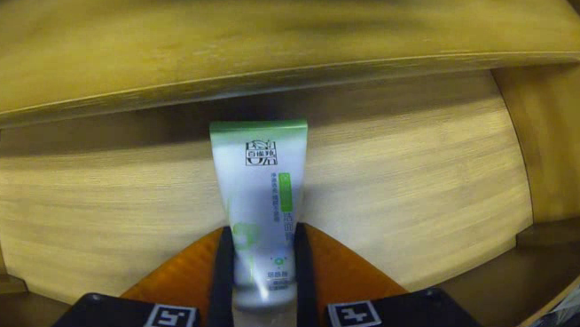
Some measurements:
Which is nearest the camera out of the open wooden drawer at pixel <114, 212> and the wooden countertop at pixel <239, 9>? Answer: The wooden countertop
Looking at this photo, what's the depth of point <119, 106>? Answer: Approx. 0.112 m
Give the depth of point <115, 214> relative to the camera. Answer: Approx. 0.180 m
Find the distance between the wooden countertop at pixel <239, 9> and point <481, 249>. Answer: Approx. 0.277 m
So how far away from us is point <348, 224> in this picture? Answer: Approx. 0.199 m
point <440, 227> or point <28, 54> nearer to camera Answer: Point <28, 54>
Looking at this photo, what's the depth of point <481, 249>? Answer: Approx. 0.207 m
